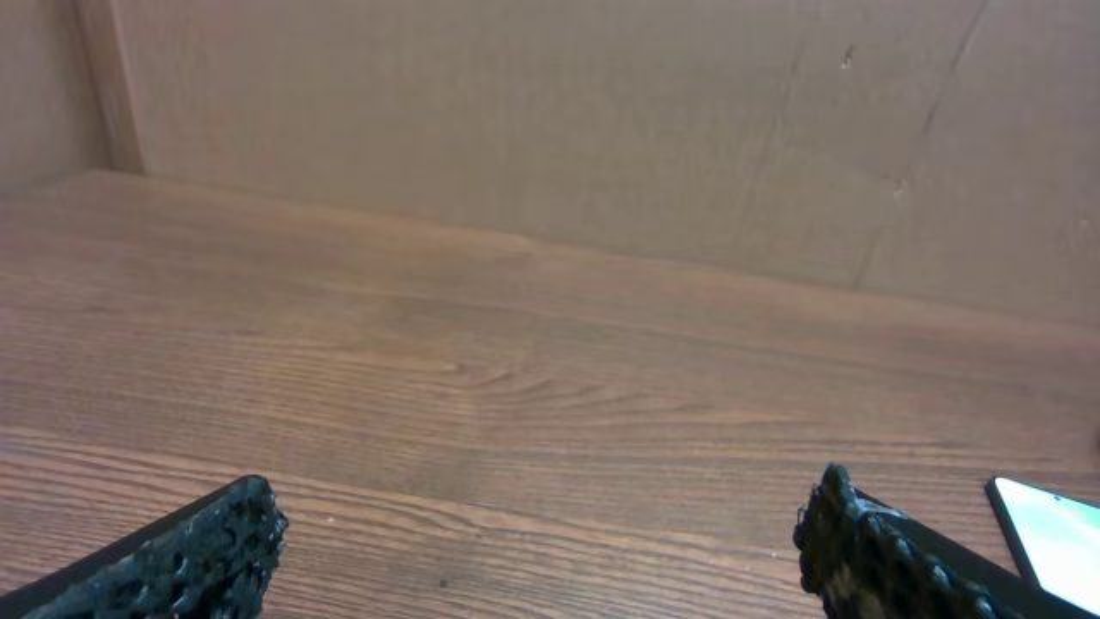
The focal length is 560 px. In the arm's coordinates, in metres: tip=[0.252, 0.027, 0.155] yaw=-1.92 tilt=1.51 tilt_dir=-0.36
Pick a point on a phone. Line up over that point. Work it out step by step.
Phone: pixel (1049, 523)
Where the gripper would land: below the picture
Gap right in the picture ≈ 0.330 m
Gap up in the picture ≈ 0.161 m
Picture right, in the arm's axes = (cos(yaw), sin(yaw)) = (cos(-1.92), sin(-1.92)) = (-0.342, -0.940)
Picture up, in the arm's axes = (-sin(yaw), cos(yaw)) = (0.940, -0.342)
Move = gap right × picture right + gap up × picture up = 0.330 × (-0.342, -0.940) + 0.161 × (0.940, -0.342) = (0.038, -0.365) m
Target = tip + move = (0.252, 0.027) + (0.038, -0.365) = (0.290, -0.338) m
Distance to move = √(0.038² + (-0.365)²) = 0.367 m
Lined up to begin with (within 0.02 m)? 0.367 ≥ 0.02, so no
